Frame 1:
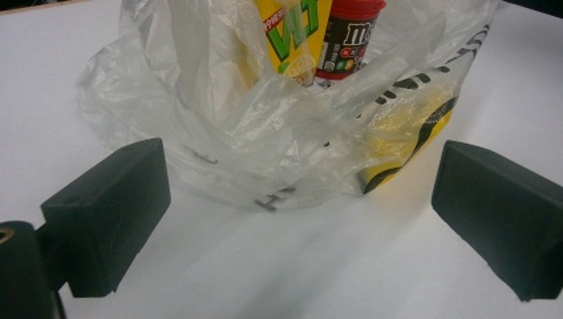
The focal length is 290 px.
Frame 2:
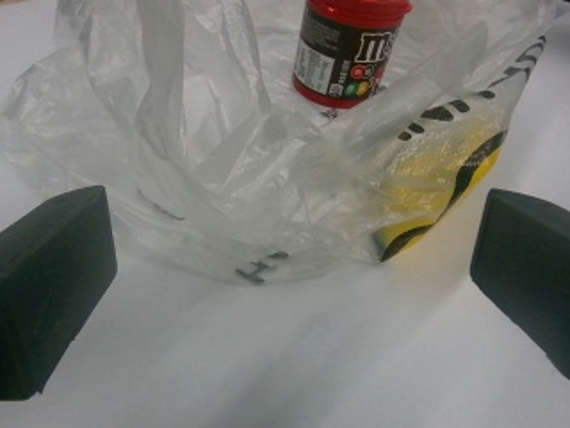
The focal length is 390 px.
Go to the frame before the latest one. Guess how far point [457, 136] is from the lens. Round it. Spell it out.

Twenty-four centimetres.

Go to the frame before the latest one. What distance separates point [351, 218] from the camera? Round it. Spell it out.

Eighteen centimetres.

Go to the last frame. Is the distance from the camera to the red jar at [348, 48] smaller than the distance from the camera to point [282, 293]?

Nope.

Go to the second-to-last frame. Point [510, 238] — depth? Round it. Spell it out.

Six centimetres.

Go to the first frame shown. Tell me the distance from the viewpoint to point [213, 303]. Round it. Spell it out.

Fourteen centimetres.

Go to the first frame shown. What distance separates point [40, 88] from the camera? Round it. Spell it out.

Twenty-three centimetres.

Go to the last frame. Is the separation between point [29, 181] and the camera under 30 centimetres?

Yep.

